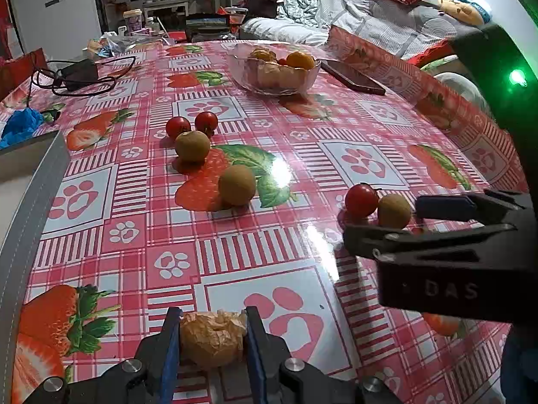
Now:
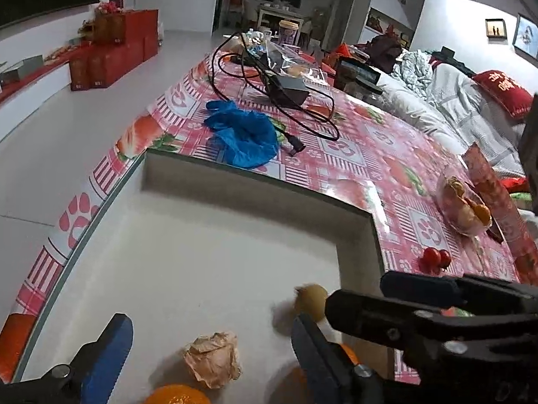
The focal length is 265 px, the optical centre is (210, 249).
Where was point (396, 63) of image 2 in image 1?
[278, 6]
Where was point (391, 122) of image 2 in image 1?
[214, 46]
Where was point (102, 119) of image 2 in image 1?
hidden
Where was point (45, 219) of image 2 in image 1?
out of view
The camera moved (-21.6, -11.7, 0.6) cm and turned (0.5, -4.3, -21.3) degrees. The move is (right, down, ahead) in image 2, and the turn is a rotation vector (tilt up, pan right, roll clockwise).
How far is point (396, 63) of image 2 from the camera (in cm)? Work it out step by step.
Match in image 1: (278, 6)
Lens distortion: too large to triangulate
Estimated depth ≈ 161.8 cm
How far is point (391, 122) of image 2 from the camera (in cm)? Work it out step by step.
Match in image 1: (214, 46)
Lens distortion: too large to triangulate
Estimated depth ≈ 46.7 cm
